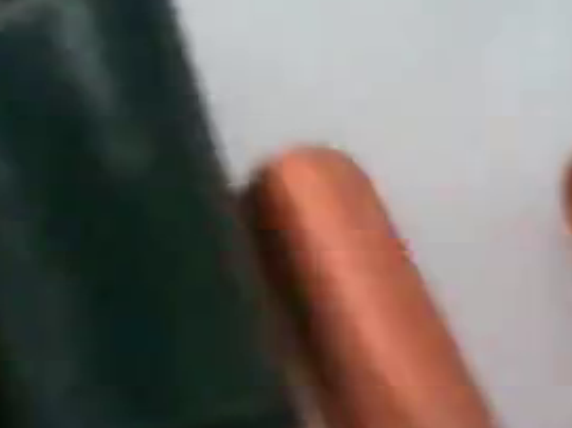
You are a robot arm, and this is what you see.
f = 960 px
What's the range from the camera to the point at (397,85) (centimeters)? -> Maybe 15.9 cm.
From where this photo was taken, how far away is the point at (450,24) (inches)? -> Approximately 6.2 in.
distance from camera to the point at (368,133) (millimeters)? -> 160 mm or so.
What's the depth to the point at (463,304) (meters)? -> It's roughly 0.167 m from the lens.
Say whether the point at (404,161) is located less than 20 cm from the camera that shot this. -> yes
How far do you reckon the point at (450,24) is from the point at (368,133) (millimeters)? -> Approximately 21 mm.
